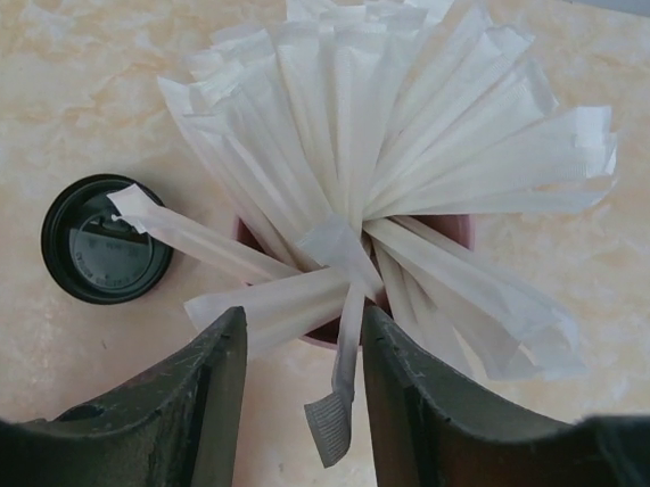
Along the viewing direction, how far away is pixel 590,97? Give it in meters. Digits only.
0.391
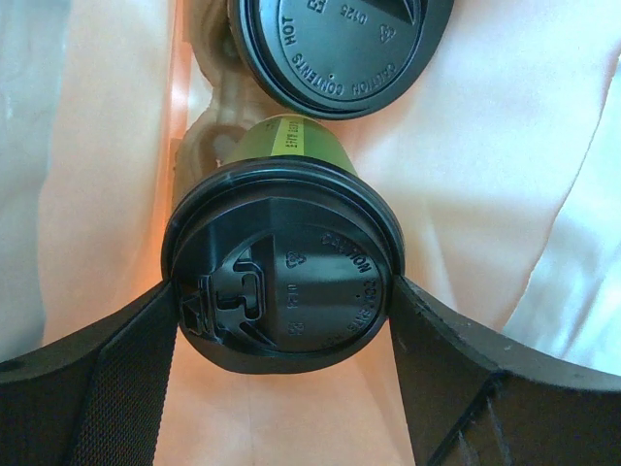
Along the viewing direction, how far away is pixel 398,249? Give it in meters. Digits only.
0.148
